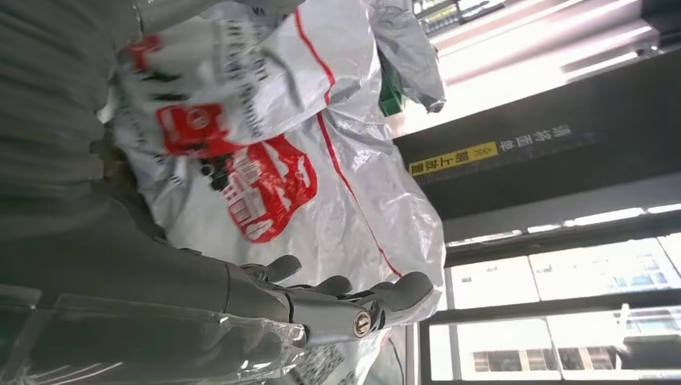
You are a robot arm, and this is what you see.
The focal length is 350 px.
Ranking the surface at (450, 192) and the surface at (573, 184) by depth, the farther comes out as the surface at (450, 192).
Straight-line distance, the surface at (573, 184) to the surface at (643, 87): 11.7 centimeters.
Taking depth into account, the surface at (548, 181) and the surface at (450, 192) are 8.6 centimeters apart.
